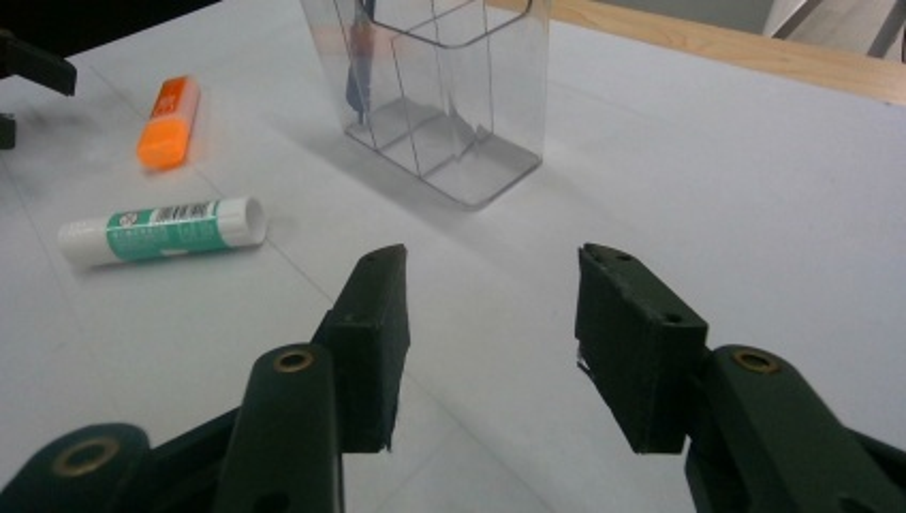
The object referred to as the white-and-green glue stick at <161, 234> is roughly 3.9 inches long.
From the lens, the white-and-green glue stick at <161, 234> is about 9.0 inches away.
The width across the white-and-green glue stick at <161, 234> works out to 1.0 inches.
